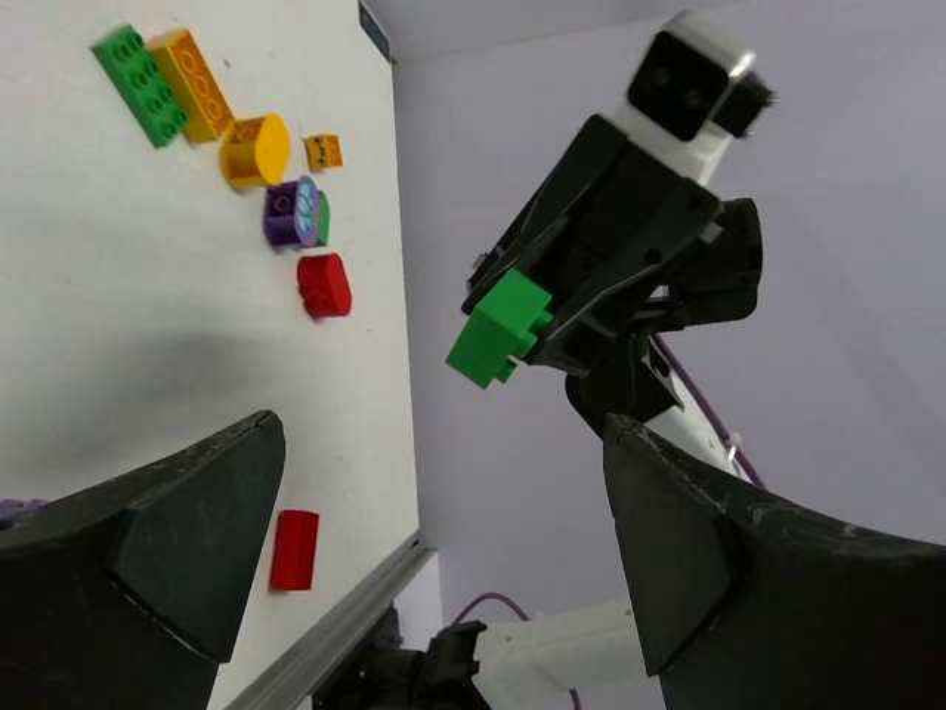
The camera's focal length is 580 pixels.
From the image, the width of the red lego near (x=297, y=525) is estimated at 1.2 inches.
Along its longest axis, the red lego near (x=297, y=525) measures 2.5 inches.
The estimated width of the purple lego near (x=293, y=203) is 1.8 inches.
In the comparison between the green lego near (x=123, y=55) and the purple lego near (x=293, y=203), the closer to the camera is the green lego.
